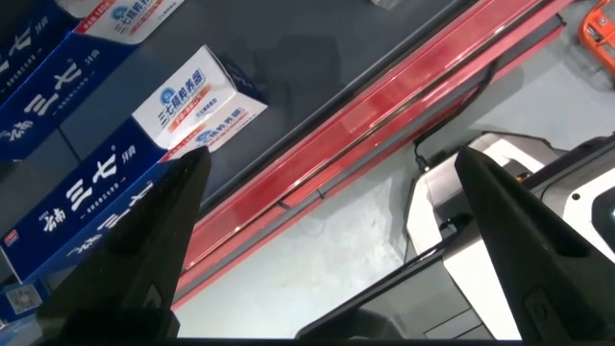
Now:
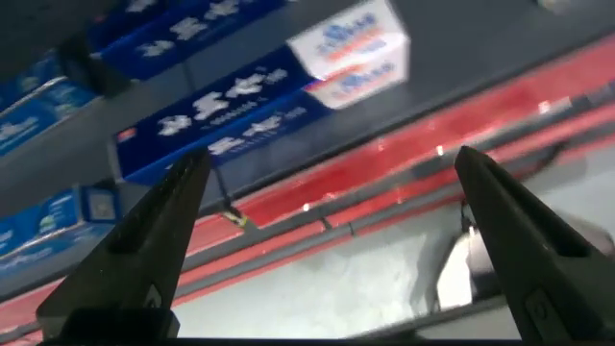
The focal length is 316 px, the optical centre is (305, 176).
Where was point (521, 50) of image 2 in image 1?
[367, 54]
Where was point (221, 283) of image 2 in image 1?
[214, 275]
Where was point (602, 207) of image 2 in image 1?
[542, 110]
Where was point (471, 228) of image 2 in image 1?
[427, 168]
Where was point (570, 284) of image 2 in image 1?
on the gripper
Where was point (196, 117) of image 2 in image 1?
[72, 208]
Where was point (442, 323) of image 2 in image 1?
[380, 295]
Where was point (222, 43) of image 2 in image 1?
[88, 103]
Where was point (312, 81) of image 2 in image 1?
[163, 152]
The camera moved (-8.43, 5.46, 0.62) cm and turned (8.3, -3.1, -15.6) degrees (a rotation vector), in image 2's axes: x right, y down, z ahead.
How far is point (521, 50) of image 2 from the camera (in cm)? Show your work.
In image 1: (367, 54)
Lens distortion: small
Corrected for the turn = (367, 54) rotated by (-8.3, 3.1, 15.6) degrees = (406, 125)
Disparity in x = 406 − 521 = -115 px
Pixels from centre = 406 − 305 = 101 px
Depth = (focal length × move right − pixels from centre × move ahead) ÷ disparity = (316 × (-8.43) − 101 × 0.62) ÷ (-115) = (-2663.88 − 62.62) ÷ (-115) = -2726.5 ÷ (-115) = 23.7 cm
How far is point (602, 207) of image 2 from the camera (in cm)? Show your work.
In image 1: (542, 110)
Lens distortion: small
Corrected for the turn = (542, 110) rotated by (-8.3, 3.1, 15.6) degrees = (572, 225)
Disparity in x = 572 − 602 = -30 px
Pixels from centre = 572 − 305 = 267 px
Depth = (focal length × move right − pixels from centre × move ahead) ÷ disparity = (316 × (-8.43) − 267 × 0.62) ÷ (-30) = (-2663.88 − 165.54) ÷ (-30) = -2829.42 ÷ (-30) = 94.3 cm
